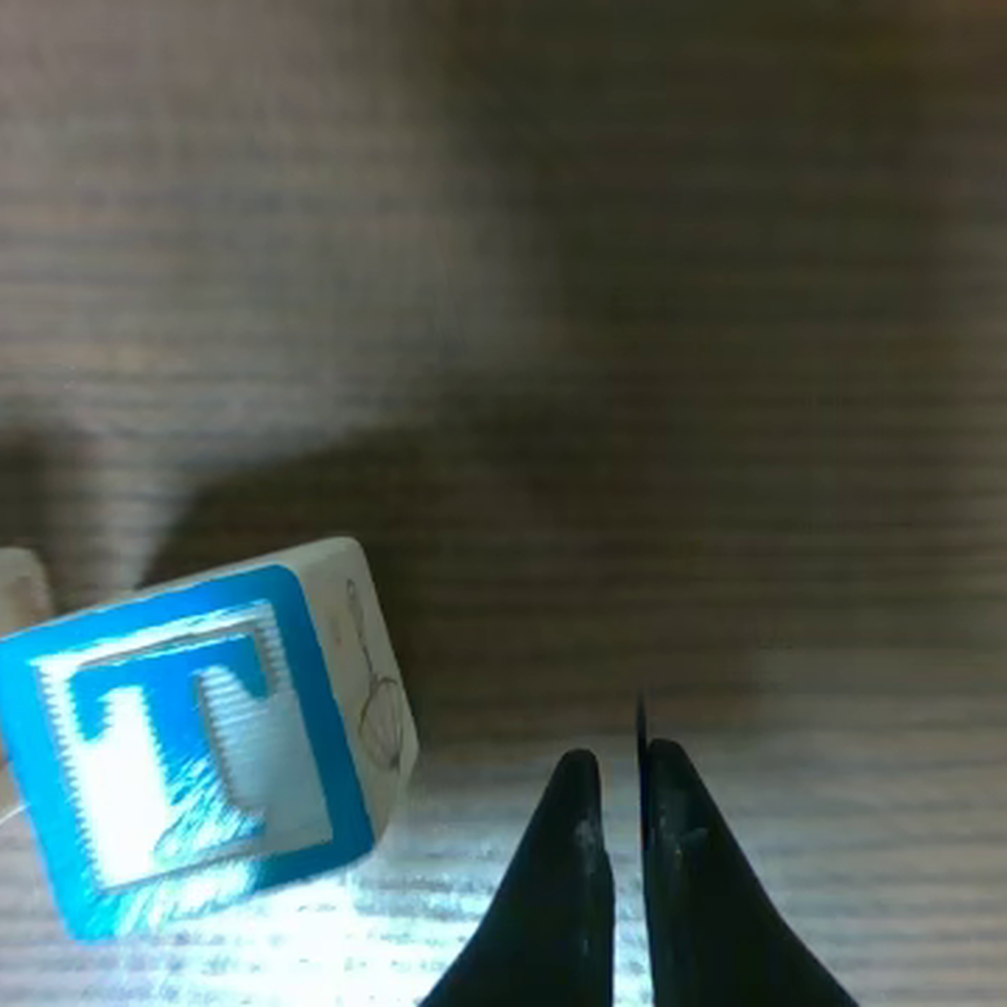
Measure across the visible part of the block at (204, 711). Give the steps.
True size ≈ 3.0 cm
Edges: (164, 584), (262, 891)
Size in the image = √((262 - 164)² + (891 - 584)²) = 322 px
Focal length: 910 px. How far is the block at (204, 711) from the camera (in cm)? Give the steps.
Depth = focal length × true size / size in the image = 910 × 3.0 / 322 = 8.5 cm
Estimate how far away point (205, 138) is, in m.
0.111
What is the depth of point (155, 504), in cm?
11.2
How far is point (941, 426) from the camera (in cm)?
11.8
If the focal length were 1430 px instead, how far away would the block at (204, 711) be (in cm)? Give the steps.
Depth = focal length × true size / size in the image = 1430 × 3.0 / 322 = 13.3 cm
